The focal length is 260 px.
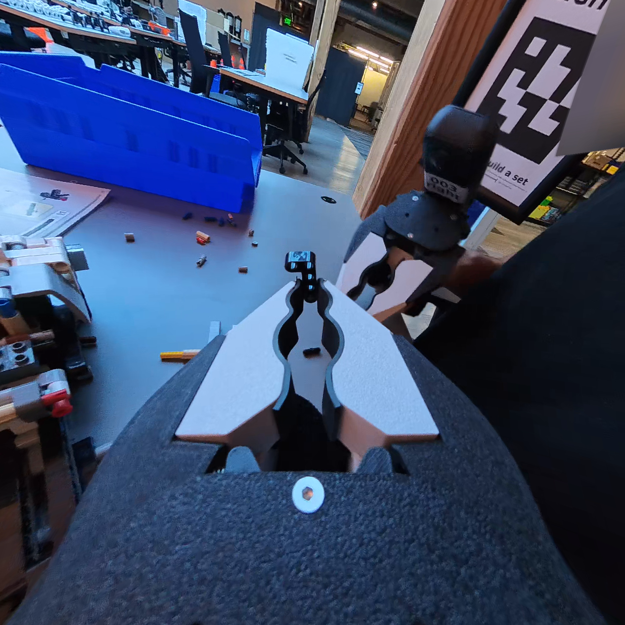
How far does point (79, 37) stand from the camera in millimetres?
2216

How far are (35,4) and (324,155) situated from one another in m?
3.323

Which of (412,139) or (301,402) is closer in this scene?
(301,402)

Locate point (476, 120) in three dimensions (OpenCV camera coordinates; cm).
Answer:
(10.2, -12.0, 16.3)

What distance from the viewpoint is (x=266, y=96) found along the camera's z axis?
7.797 ft

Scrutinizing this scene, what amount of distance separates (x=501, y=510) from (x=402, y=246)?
0.753 ft

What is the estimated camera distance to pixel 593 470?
0.171m

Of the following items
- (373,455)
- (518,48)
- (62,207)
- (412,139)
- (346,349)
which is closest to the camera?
(373,455)

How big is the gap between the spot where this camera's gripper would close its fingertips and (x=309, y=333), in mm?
110

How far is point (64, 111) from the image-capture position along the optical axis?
292 mm

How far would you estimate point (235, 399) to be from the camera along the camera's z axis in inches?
2.86

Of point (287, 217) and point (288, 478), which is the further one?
point (287, 217)

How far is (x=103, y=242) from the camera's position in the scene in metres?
0.267

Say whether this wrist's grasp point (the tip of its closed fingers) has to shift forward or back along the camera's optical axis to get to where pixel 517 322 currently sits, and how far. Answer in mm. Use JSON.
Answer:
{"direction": "forward", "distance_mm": 99}

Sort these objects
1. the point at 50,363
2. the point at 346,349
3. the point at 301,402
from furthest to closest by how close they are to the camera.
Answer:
the point at 301,402
the point at 50,363
the point at 346,349

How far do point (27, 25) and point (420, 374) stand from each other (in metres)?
3.636

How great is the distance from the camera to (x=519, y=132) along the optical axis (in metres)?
0.460

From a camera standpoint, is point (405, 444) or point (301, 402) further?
point (301, 402)

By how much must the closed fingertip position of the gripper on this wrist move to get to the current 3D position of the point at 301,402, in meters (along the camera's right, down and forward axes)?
(-0.008, 0.082, 0.045)

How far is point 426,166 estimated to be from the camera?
0.684 ft

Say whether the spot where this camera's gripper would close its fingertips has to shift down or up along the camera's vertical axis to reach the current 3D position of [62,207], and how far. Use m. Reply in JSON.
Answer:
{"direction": "up", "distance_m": 0.099}

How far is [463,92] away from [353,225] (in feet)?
1.046

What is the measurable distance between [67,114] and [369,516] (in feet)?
1.500

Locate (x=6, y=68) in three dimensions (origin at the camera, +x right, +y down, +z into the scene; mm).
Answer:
(-307, -244, 263)

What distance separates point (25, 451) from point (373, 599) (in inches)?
6.69

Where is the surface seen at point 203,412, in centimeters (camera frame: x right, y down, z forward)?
(-2.9, 2.6, 6.9)

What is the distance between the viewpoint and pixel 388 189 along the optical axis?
756 mm
